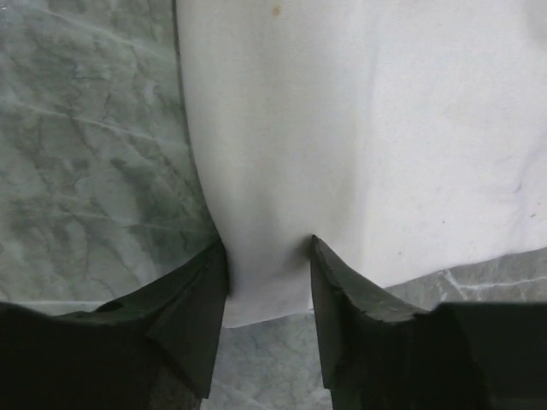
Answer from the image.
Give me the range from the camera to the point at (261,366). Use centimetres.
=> Approximately 19.4 cm.
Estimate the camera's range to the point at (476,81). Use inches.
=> Maybe 6.0 in.
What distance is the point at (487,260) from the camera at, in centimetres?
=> Its depth is about 22.8 cm.
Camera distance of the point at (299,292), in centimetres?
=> 17.1 cm.
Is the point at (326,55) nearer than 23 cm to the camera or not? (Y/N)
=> Y.
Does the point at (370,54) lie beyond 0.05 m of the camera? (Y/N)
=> Y.
